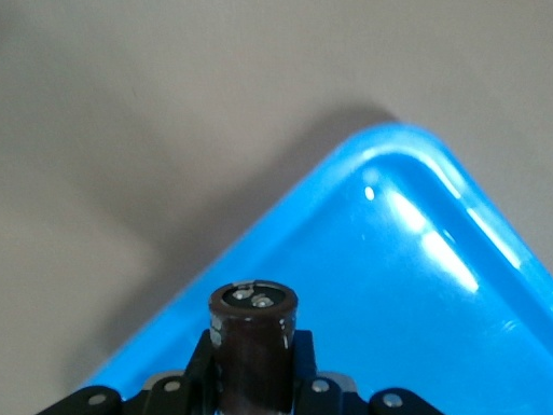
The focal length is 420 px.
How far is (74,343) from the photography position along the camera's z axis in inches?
9.83

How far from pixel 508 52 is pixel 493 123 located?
3.7 cm

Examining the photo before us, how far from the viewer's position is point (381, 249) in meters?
0.239

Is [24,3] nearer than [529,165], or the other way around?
[24,3]

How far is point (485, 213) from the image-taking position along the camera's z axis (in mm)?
205

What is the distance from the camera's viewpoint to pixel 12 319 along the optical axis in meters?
0.244

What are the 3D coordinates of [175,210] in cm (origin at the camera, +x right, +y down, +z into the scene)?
(-5.6, 0.2, 23.0)

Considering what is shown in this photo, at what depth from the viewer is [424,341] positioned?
0.257 m

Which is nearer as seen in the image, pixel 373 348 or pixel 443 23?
pixel 443 23

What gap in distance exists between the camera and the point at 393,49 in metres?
0.212

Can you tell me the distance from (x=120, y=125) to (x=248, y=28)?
82 millimetres

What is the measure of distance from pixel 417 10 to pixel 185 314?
7.58 inches

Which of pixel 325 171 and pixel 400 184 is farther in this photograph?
pixel 400 184

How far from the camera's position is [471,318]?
25.4cm

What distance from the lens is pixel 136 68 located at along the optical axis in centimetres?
20.9

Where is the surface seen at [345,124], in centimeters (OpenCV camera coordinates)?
(3.7, -4.4, 22.1)

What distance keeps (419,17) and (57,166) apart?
201mm

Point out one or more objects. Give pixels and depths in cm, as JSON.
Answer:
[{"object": "dark cylindrical electrolytic capacitor", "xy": [252, 354], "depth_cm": 12.8}]
